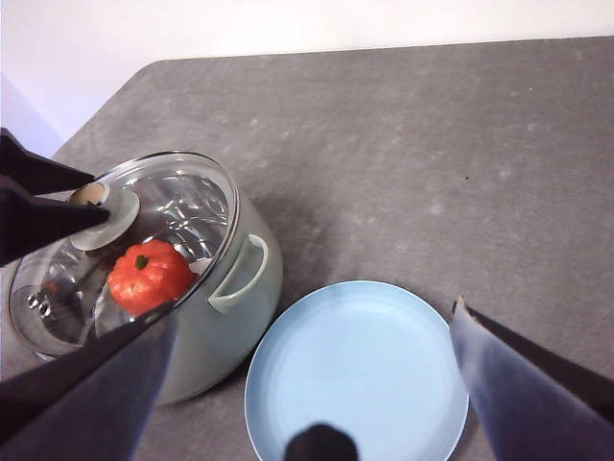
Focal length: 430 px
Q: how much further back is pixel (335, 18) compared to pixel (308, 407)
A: approx. 13.6 inches
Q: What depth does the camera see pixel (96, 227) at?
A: approx. 14.9 inches
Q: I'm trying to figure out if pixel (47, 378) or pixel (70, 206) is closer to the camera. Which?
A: pixel (47, 378)
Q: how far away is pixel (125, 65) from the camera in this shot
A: approx. 41.9 inches
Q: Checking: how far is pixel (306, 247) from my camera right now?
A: approx. 20.5 inches
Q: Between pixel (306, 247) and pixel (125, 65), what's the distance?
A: approx. 32.4 inches
